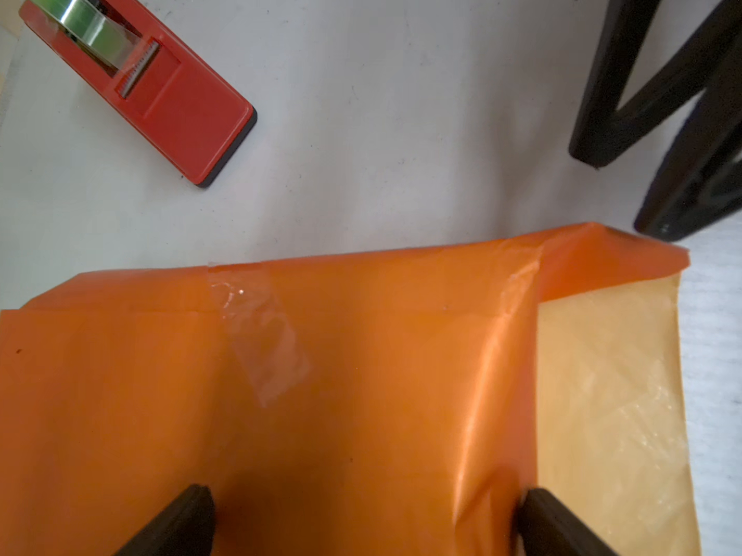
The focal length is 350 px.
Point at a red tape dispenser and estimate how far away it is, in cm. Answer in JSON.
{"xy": [159, 85], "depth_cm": 18.5}
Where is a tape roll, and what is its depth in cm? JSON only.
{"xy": [107, 40], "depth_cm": 19.8}
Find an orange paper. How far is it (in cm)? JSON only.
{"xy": [325, 386], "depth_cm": 9.6}
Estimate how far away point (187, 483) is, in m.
0.102
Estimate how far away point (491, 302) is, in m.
0.087
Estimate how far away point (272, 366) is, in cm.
10.2
